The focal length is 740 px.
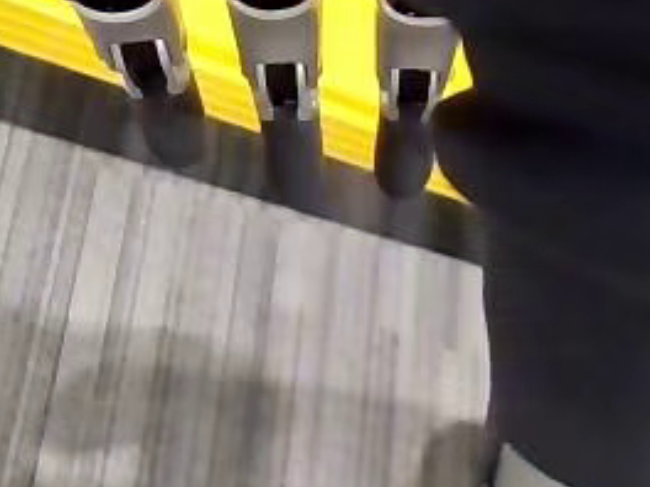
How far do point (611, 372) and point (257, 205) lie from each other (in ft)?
2.162

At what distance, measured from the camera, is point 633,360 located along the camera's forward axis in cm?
6.2

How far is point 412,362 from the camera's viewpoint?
712mm

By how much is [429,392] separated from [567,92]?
2.197ft

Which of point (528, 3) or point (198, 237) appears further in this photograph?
point (198, 237)

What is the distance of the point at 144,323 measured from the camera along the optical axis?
0.647 m

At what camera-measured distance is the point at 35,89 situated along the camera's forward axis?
0.688m

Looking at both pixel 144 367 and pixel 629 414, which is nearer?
pixel 629 414

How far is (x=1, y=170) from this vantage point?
25.82 inches

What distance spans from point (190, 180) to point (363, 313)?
0.199 m

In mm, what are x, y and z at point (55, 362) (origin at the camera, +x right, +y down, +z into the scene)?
(-208, 95, 618)

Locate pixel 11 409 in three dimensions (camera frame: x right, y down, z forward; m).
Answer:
(-0.234, 0.127, 0.598)

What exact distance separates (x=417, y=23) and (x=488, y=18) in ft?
0.276

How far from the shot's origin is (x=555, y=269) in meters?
0.064

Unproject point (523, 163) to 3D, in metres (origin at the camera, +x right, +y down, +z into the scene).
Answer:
(0.017, -0.007, 0.062)

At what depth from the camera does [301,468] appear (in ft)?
2.109

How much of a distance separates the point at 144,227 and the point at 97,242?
0.129 ft

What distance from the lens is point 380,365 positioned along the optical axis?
27.50 inches

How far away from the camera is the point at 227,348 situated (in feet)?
2.168

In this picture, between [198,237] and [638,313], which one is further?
[198,237]
